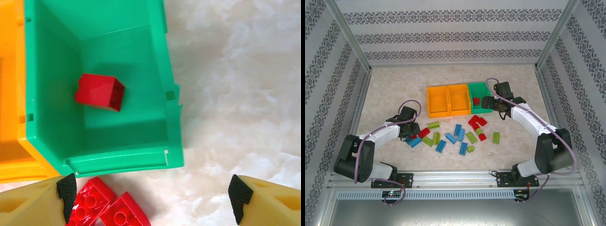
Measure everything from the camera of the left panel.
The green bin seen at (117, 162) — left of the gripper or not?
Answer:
Yes.
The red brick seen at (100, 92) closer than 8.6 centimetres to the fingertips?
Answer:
No.
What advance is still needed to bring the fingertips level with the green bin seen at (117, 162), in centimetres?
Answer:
6.7 centimetres.
